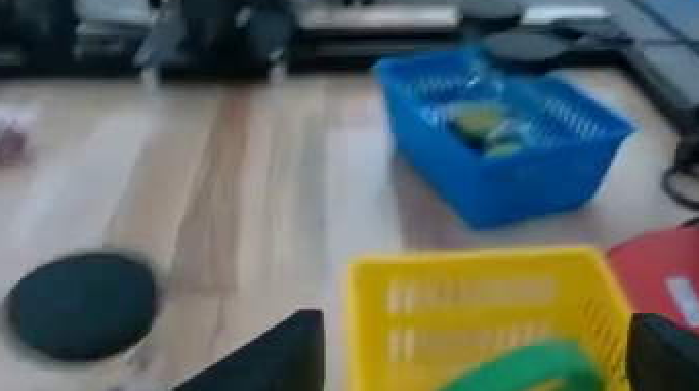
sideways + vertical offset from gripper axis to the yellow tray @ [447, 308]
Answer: 0.4 centimeters right and 8.6 centimeters down
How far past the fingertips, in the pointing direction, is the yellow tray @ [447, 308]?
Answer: 17.4 centimeters
